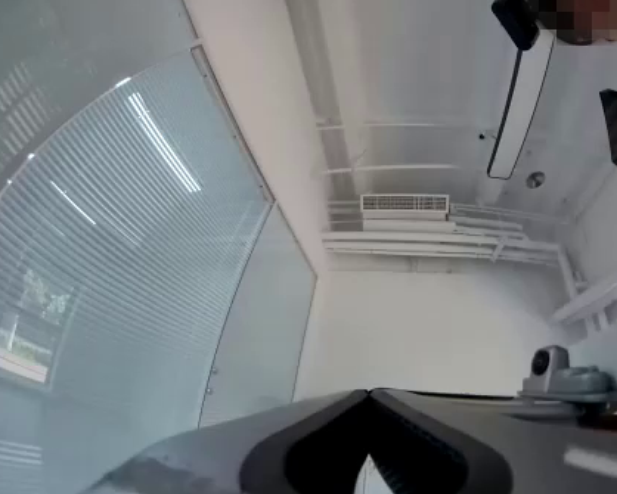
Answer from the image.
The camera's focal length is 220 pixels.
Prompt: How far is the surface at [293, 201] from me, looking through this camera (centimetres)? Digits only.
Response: 194.8

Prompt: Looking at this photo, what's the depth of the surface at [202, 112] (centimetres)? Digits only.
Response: 102.7

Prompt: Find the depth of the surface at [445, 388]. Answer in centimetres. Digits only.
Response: 169.8

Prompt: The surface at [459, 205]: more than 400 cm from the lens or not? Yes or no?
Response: No.

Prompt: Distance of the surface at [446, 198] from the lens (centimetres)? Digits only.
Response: 198.5

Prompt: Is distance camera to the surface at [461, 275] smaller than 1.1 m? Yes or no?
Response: No.

